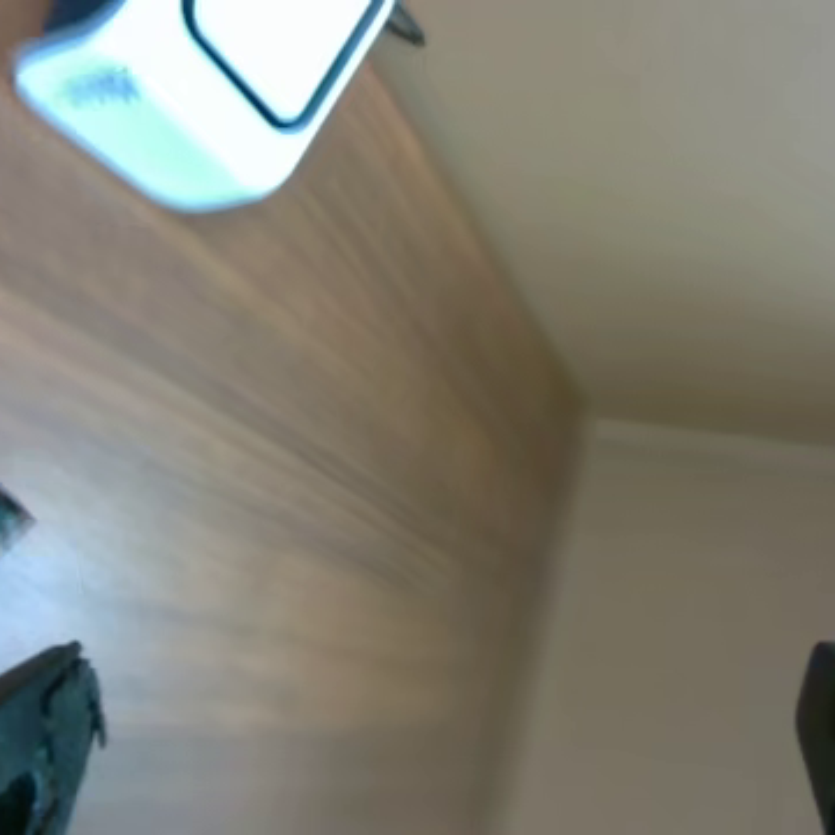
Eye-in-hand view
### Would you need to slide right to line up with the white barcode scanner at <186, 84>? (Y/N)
N

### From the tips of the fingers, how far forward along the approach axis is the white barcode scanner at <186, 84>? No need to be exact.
About 8 in

